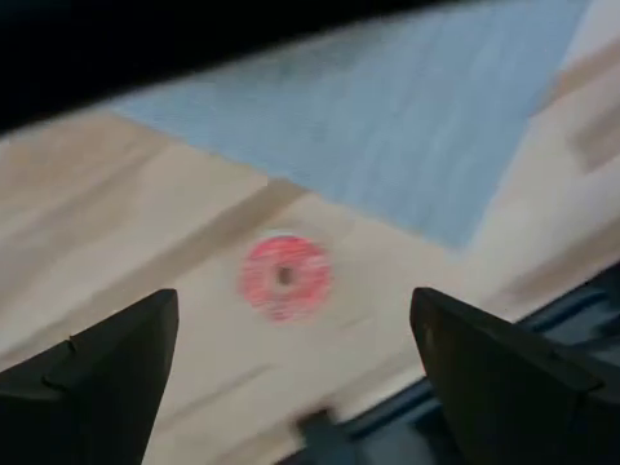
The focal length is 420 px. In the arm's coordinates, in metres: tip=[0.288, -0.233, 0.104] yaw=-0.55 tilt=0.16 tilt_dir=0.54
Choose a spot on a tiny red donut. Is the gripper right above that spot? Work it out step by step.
Tiny red donut: at (286, 274)
Going straight down, the gripper lands at: (263, 226)
Offset right in the image ≈ 0.011 m
Offset up in the image ≈ -0.022 m
Image right, in the arm's axes = (cos(yaw), sin(yaw)) = (cos(-0.55), sin(-0.55)) = (0.853, -0.523)
Image up, in the arm's axes = (-sin(yaw), cos(yaw)) = (0.523, 0.853)
Move = offset right × image right + offset up × image up = 0.011 × (0.853, -0.523) + (-0.022) × (0.523, 0.853) = (-0.002, -0.025) m
New position = tip + move = (0.288, -0.233) + (-0.002, -0.025) = (0.286, -0.258) m
Length of the move = √((-0.002)² + (-0.025)²) = 0.025 m
Lined up (within 0.02 m)? 0.025 ≥ 0.02, so no
